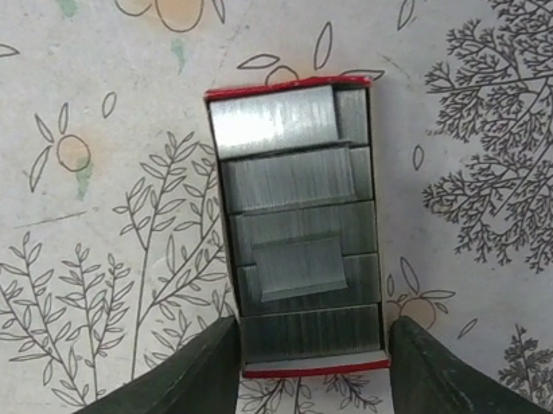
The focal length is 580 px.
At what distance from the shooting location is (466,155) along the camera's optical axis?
13.9cm

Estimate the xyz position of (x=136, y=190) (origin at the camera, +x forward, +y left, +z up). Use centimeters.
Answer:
(14.4, 3.4, 0.4)

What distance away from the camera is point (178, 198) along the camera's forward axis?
0.14 m

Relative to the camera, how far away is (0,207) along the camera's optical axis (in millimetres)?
146

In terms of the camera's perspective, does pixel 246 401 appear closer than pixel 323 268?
No

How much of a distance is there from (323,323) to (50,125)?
0.08m

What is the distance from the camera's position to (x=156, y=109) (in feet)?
0.46

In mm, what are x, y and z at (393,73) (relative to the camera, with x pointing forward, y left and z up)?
(136, -27, 31)

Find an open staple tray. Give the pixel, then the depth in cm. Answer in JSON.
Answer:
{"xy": [298, 230], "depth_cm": 13.2}

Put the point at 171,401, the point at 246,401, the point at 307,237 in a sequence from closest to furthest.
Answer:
the point at 171,401
the point at 307,237
the point at 246,401

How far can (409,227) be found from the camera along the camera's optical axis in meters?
0.14

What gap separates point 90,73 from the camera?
139 millimetres

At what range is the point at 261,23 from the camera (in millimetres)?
136

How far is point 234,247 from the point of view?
133 millimetres

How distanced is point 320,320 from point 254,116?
4.9cm

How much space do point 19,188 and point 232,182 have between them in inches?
2.12

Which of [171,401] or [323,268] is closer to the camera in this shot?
[171,401]

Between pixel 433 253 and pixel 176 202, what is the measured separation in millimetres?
65
